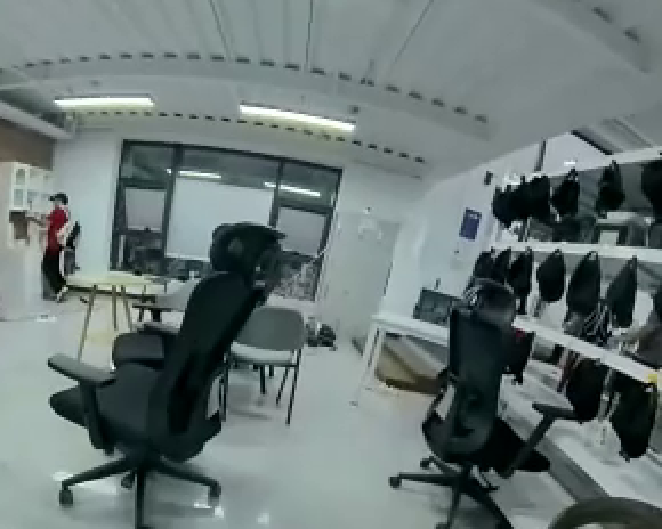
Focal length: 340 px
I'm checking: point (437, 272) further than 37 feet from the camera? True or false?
False.

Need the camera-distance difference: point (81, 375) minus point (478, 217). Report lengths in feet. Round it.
-15 feet.

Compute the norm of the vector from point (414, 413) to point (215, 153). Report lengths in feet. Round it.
14 feet.

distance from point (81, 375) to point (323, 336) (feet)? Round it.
12 feet.

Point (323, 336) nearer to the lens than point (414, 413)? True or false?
False.

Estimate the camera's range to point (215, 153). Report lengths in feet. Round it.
16 feet.

